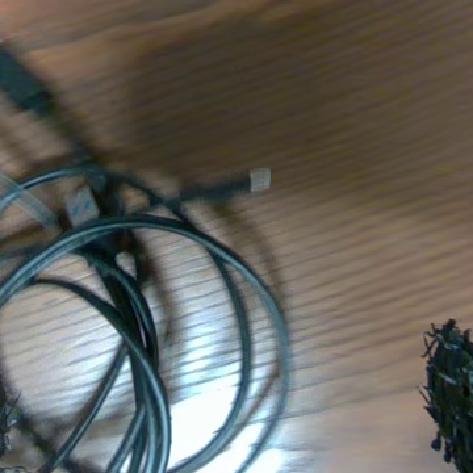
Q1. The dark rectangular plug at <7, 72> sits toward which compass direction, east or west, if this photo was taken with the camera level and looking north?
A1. west

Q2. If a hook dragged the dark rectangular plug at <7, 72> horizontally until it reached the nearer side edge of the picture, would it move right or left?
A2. left

